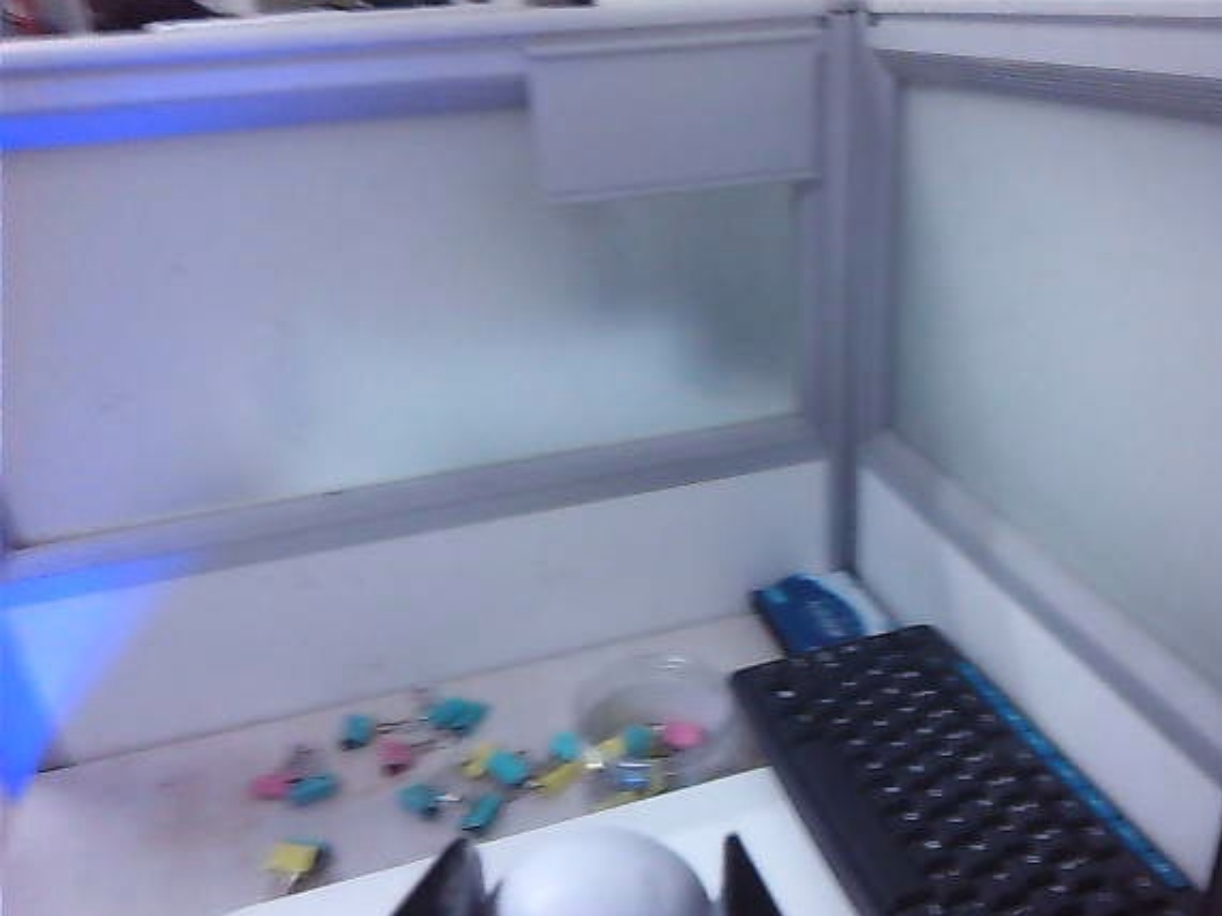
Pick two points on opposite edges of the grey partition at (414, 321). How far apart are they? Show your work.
True size ≈ 43.8 cm
Endpoints: (403, 14), (427, 679)
Size in the image = √((427 − 403)² + (679 − 14)²) = 665 px
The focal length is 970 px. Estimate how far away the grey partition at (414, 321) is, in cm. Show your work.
Depth = focal length × true size ÷ size in the image = 970 × 43.8 ÷ 665 = 63.9 cm
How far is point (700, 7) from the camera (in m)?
0.582
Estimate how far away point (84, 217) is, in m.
0.541
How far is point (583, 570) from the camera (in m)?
0.710
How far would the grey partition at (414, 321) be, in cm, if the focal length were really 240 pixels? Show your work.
Depth = focal length × true size ÷ size in the image = 240 × 43.8 ÷ 665 = 15.8 cm
